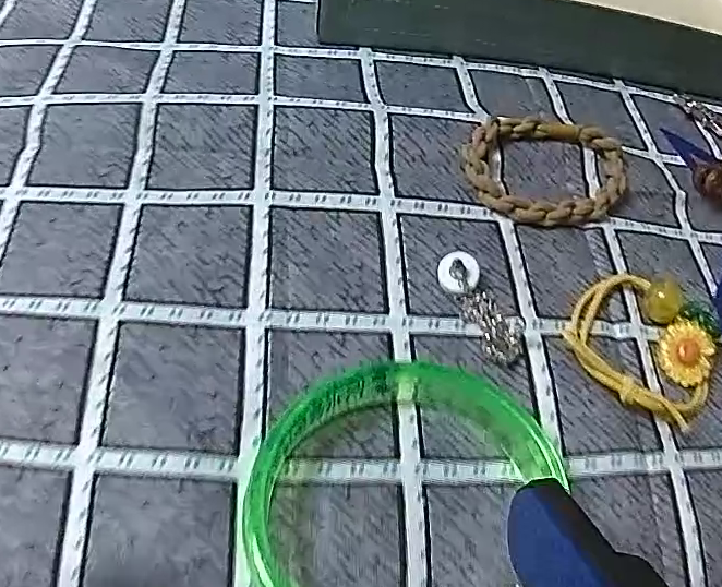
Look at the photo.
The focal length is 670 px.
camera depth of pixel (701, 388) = 187 mm
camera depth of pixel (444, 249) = 203 mm
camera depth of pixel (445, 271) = 194 mm
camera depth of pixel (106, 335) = 167 mm
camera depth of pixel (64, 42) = 238 mm
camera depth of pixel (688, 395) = 189 mm
